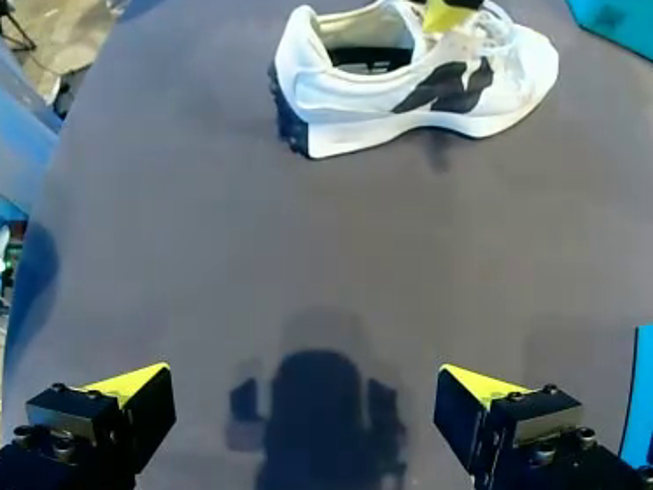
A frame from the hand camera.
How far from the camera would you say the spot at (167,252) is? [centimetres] 29.4 cm.
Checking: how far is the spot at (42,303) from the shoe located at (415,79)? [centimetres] 38.8 cm.
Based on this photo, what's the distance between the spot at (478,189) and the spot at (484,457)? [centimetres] 26.6 cm.
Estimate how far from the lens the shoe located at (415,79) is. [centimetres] 24.1 cm.
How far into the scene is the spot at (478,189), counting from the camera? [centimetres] 30.4 cm.
